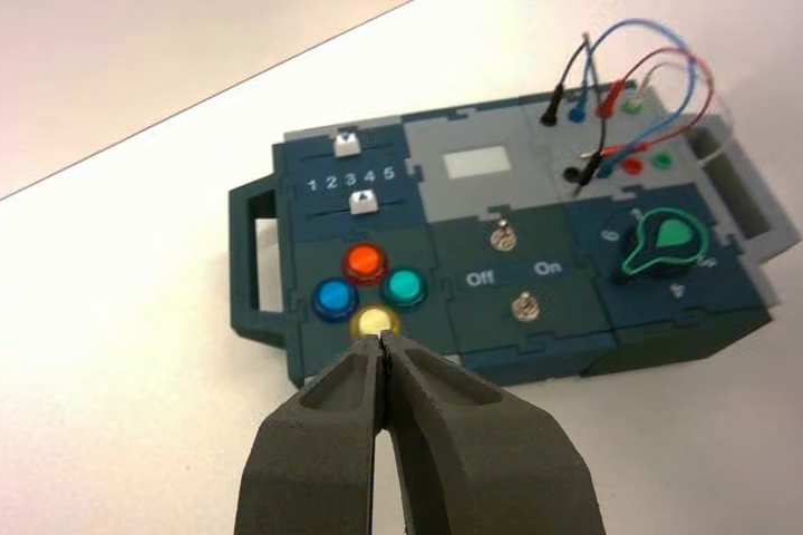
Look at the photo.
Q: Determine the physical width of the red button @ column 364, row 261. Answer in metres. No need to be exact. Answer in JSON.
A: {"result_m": 0.03}
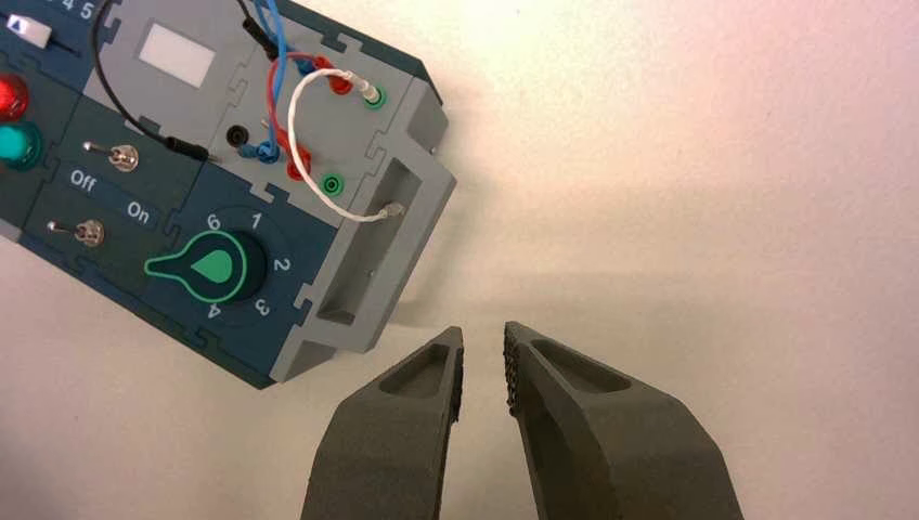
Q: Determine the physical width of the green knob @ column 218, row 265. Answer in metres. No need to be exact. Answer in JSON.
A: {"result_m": 0.04}
